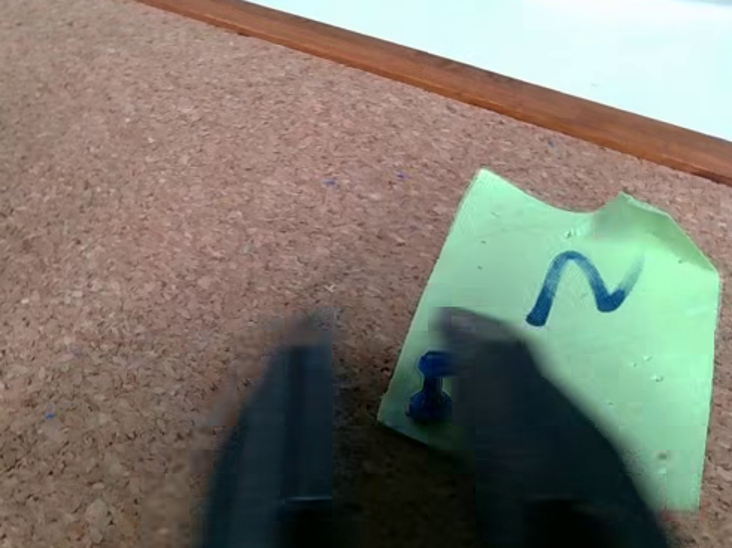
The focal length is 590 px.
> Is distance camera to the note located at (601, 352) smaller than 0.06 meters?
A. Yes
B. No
B. No
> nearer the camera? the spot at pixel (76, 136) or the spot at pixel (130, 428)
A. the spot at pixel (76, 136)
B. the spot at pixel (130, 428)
B. the spot at pixel (130, 428)
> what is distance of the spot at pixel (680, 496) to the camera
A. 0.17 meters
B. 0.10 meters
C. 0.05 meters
B. 0.10 meters
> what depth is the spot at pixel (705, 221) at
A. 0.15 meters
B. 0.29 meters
A. 0.15 meters
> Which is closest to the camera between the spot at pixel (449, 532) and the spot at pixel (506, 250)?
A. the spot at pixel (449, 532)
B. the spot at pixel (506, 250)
A. the spot at pixel (449, 532)
